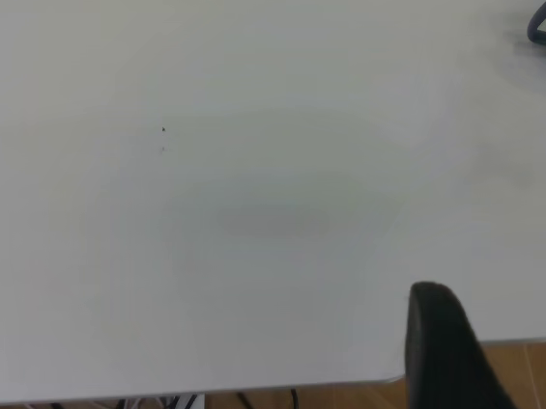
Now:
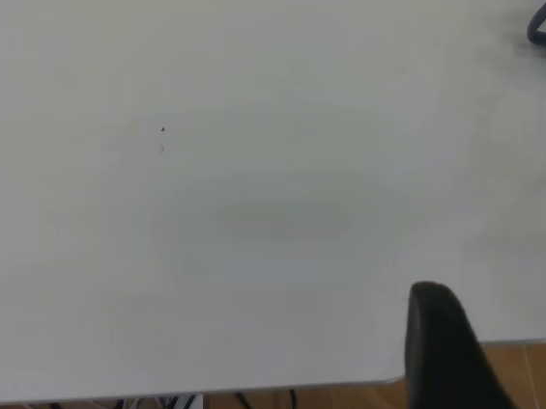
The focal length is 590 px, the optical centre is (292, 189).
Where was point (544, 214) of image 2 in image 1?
[544, 213]
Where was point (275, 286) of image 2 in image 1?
[275, 286]
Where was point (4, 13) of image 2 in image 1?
[3, 14]
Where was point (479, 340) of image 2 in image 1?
[479, 339]
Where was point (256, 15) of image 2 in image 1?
[255, 15]
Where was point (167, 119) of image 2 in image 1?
[166, 119]
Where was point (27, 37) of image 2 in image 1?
[26, 37]
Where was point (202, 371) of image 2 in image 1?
[201, 372]
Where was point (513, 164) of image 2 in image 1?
[513, 163]
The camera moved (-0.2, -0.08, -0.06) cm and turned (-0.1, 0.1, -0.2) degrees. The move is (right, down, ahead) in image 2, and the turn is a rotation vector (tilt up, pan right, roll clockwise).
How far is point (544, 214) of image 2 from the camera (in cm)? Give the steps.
In image 1: (544, 213)
Lens distortion: small
With the camera's turn undone = (544, 213) rotated by (0.1, -0.1, 0.2) degrees = (543, 213)
Shift in x = 543 − 544 = -1 px, too small to triangulate
Estimated depth ≈ 50.8 cm
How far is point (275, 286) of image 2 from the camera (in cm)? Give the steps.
In image 1: (275, 286)
Lens distortion: small
With the camera's turn undone = (275, 286) rotated by (0.1, -0.1, 0.2) degrees = (274, 285)
Shift in x = 274 − 275 = -1 px, too small to triangulate
Estimated depth ≈ 48.6 cm
